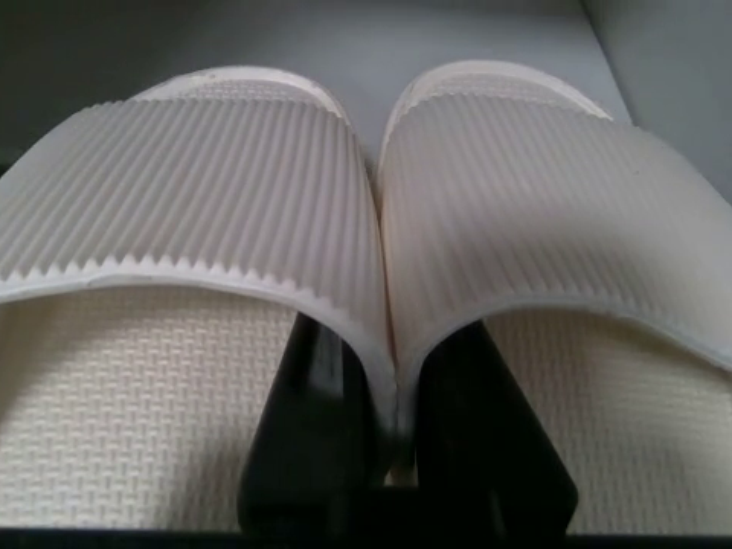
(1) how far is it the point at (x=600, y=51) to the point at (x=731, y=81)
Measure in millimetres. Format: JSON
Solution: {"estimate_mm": 100}
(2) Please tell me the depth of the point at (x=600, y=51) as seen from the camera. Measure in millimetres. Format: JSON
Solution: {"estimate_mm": 258}
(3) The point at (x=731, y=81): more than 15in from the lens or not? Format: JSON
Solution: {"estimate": false}
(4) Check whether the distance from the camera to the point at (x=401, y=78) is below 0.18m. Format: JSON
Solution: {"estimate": false}
